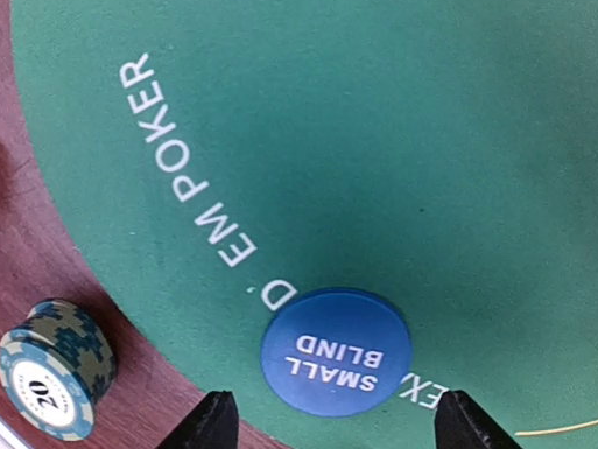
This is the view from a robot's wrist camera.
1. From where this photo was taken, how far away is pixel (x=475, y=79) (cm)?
Around 10.3 cm.
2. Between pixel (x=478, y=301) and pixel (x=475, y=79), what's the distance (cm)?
It's about 7.0 cm.
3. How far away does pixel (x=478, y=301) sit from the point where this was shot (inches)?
4.7 in from the camera.
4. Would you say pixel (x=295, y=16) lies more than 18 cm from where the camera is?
No.
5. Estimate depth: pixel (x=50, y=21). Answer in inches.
The depth is 4.1 in.
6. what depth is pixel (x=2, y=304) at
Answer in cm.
Roughly 13.2 cm from the viewpoint.
